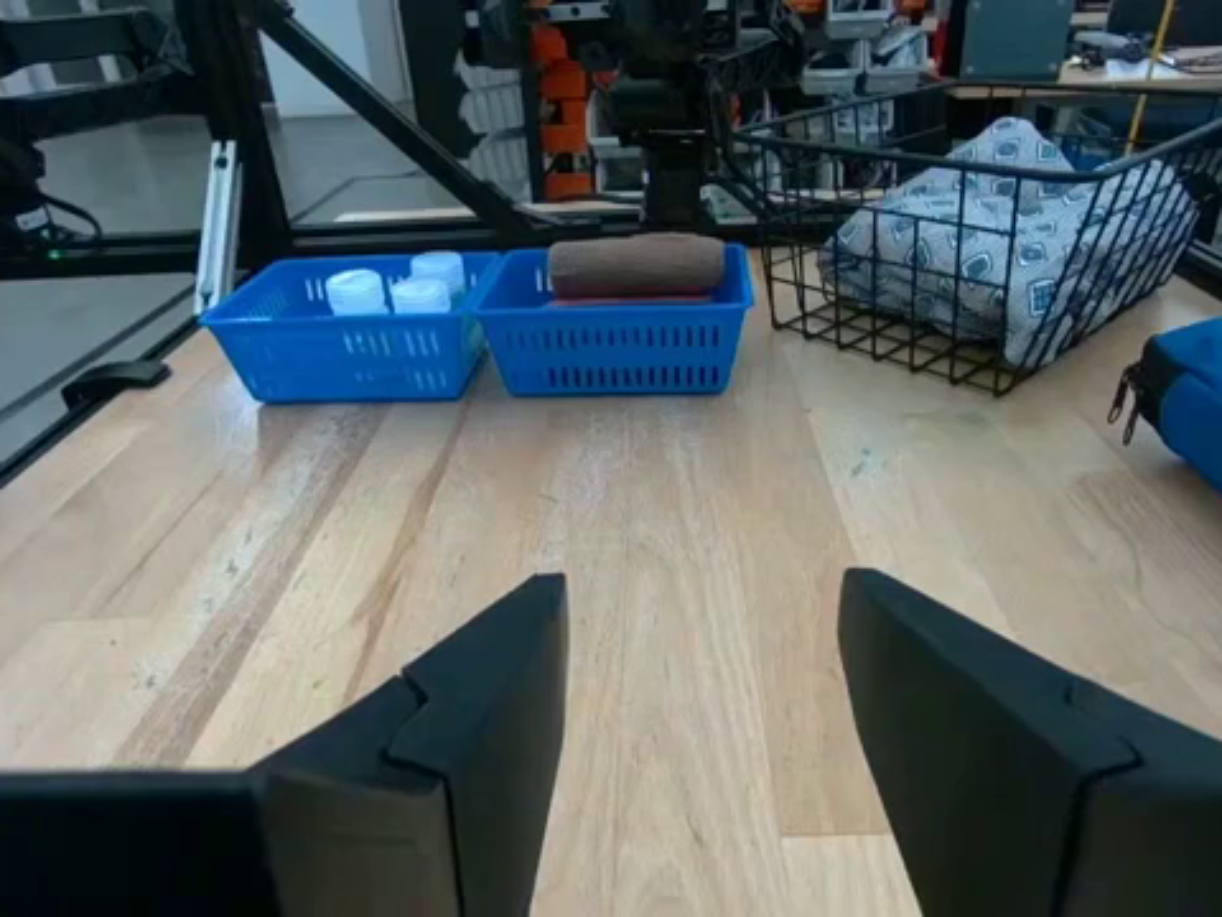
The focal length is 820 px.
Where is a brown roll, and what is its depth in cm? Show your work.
Pixel: (660, 263)
Endpoints: (551, 269), (721, 261)
Span in the image = sqrt((721 - 551)^2 + (269 - 261)^2) = 170 px
True span ≈ 10.4 cm
Depth = focal length * true span / span in the image = 820 * 10.4 / 170 = 50.2 cm
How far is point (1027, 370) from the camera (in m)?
0.458
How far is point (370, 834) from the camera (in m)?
0.044
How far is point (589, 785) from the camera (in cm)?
24.7
